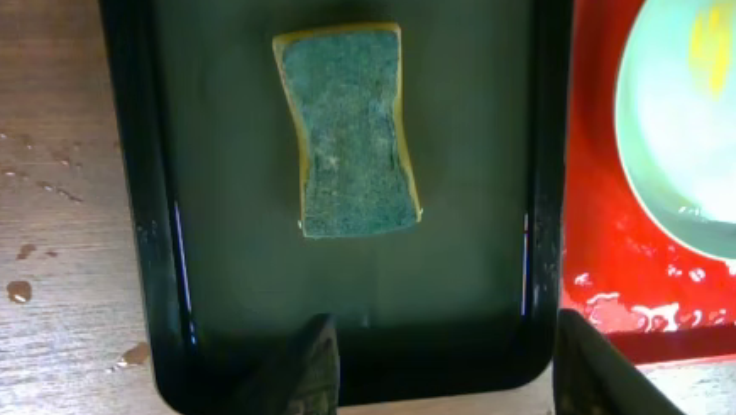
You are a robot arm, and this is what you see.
Input: If this photo were printed on thin paper, held up to a light and viewed from the back, on which side would the red tray located at x=679, y=307 be: left or right?
Output: Left
Input: Holding the sponge located at x=337, y=61 still, which way must the gripper be shifted, left or right as the camera sees it, to end up at the sponge located at x=337, y=61?
Output: Left
